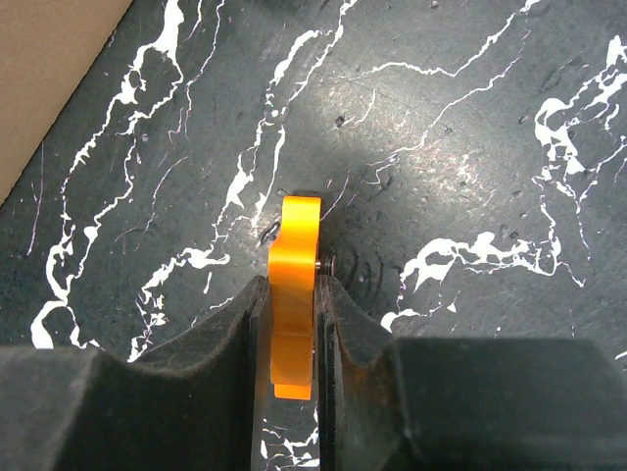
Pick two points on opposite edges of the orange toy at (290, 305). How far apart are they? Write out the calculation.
Real size ≈ 8.6 cm
Edges: (286, 397), (296, 197)
Size in pixels = √((296 − 286)² + (397 − 197)²) = 200 px
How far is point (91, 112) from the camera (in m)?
0.176
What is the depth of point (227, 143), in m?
0.170
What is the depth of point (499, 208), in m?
0.159
